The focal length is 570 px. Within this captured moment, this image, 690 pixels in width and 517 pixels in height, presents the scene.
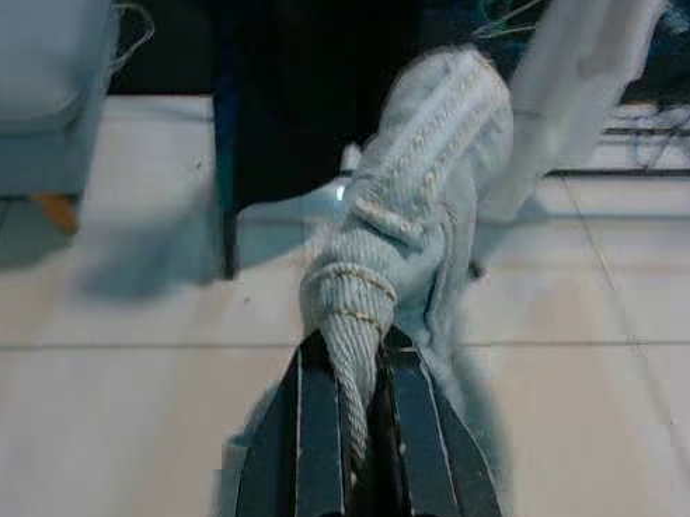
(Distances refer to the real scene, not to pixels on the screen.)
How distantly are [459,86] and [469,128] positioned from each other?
0.013m

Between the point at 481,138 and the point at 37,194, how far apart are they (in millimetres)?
875

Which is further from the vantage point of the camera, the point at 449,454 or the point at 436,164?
the point at 436,164

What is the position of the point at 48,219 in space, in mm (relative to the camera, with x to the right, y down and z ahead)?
(-534, -71, 991)

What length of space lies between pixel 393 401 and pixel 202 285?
2.961 feet

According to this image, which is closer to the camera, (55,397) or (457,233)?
(457,233)

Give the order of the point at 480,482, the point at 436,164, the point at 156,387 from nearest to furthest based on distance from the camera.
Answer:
the point at 480,482 → the point at 436,164 → the point at 156,387

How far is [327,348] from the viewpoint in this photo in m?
0.083

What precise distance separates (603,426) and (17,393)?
88.3cm

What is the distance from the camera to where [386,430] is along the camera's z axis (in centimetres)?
7.5

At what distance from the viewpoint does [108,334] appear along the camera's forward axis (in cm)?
87.2

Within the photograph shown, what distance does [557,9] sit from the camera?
0.643m

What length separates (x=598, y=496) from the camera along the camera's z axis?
82.0 cm

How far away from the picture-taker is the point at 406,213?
0.104 metres

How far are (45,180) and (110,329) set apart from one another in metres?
0.248

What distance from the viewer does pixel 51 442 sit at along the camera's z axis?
0.774 m

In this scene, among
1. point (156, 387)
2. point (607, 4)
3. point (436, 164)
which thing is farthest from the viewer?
point (156, 387)

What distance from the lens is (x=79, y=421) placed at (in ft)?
2.603

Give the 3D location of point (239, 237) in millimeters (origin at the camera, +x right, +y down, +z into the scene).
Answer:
(-192, -39, 1016)

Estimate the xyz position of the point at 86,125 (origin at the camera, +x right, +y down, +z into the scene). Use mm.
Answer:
(-392, -202, 838)

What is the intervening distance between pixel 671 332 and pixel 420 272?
3.450 feet

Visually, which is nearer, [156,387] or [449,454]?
[449,454]

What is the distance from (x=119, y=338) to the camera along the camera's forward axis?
2.856ft
